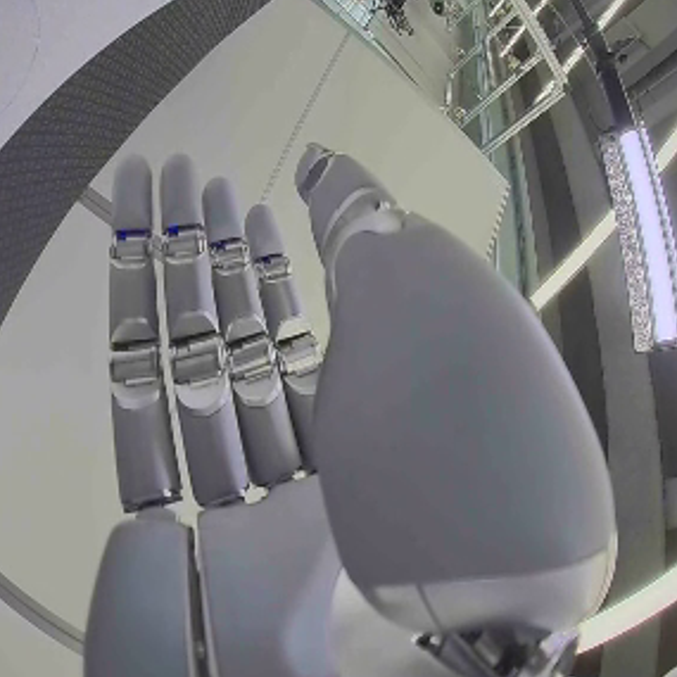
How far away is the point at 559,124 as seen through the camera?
95.74 inches

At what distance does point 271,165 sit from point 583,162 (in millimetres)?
2737

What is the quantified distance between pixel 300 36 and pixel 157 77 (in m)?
1.045

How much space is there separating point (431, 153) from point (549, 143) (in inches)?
90.13

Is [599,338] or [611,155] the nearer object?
[611,155]

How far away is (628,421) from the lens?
1.658 m

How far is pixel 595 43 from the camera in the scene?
0.445 m

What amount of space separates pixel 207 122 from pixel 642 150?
136.9 cm

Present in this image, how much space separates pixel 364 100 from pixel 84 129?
48.56 inches

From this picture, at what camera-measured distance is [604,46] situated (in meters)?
0.427

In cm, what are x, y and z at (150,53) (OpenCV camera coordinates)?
(-21.4, -24.1, 26.3)

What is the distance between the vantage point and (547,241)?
2448mm

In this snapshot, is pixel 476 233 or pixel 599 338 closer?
pixel 476 233

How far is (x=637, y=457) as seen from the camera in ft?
5.095

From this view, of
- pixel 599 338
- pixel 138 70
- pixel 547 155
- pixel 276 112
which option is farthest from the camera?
pixel 547 155

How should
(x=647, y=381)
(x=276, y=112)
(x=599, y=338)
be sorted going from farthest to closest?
(x=599, y=338)
(x=647, y=381)
(x=276, y=112)

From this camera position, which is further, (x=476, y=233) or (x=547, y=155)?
(x=547, y=155)

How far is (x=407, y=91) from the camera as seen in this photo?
3.869 ft

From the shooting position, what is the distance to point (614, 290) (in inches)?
73.46

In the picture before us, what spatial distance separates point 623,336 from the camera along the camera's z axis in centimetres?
176.2

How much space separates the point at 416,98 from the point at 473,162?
0.353 metres

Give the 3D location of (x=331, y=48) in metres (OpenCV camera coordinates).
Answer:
(-0.045, -0.985, 1.145)

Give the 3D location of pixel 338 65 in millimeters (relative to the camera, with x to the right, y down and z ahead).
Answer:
(-12, -928, 1170)
